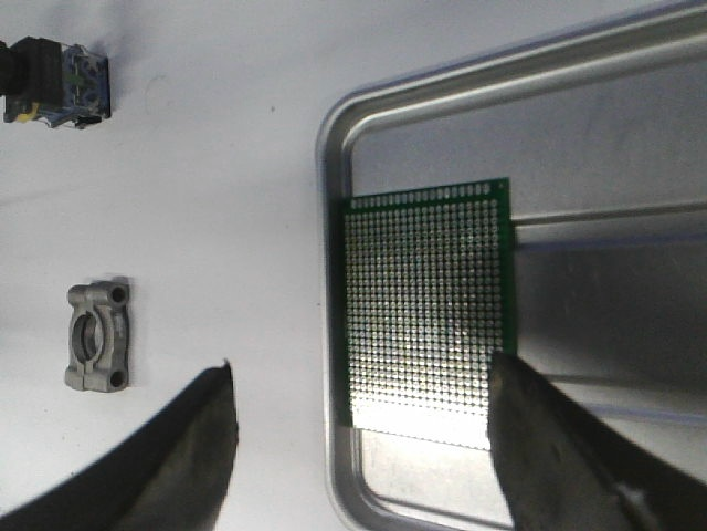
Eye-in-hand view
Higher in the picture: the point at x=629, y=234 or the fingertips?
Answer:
the point at x=629, y=234
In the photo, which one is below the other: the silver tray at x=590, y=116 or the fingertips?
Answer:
the fingertips
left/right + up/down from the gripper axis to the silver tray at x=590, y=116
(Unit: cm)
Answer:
6.1 centimetres right, then 5.3 centimetres up
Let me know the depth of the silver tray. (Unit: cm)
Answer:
around 14.7 centimetres
